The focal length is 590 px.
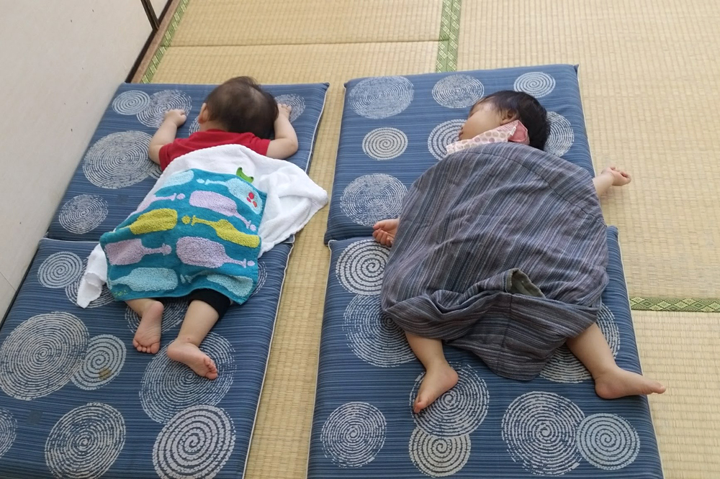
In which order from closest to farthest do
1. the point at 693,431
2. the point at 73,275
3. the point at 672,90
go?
the point at 693,431 → the point at 73,275 → the point at 672,90

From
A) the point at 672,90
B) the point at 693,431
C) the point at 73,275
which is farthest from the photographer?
the point at 672,90

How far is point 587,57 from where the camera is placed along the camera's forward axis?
2.23m

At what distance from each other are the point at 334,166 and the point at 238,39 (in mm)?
964

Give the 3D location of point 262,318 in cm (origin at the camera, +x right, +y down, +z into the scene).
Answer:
(-26, 21, 158)

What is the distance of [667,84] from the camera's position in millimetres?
2092

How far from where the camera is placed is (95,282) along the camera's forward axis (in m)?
1.66

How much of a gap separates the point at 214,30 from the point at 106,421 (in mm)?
1841

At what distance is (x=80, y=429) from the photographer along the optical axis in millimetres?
1412

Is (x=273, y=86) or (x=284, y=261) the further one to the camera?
(x=273, y=86)

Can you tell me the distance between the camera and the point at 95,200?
191 centimetres

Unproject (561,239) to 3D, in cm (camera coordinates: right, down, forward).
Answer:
(48, 0, 141)

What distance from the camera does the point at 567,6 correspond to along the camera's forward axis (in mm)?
2455

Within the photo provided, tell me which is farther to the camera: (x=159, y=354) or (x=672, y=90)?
(x=672, y=90)

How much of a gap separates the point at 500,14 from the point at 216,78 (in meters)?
1.22

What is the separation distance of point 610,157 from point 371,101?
82cm

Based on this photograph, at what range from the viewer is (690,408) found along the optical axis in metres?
1.38

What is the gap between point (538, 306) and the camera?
1.29 metres

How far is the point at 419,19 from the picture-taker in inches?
98.3

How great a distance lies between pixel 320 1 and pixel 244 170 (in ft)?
4.07

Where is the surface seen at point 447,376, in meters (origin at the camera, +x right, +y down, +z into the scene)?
(0.20, 0.31, 1.34)

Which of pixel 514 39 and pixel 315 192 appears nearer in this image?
pixel 315 192

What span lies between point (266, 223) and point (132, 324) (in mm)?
469
